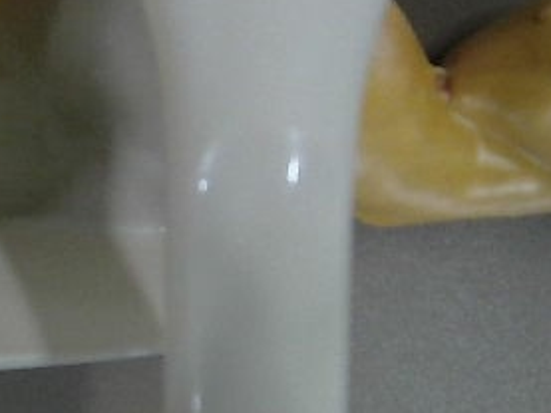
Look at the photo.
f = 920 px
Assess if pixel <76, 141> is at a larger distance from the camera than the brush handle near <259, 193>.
yes

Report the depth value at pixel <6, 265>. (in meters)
0.182

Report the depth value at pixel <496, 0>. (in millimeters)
188

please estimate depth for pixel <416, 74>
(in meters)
0.165

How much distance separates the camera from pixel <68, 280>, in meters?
0.181

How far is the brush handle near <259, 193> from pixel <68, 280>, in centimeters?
9.8

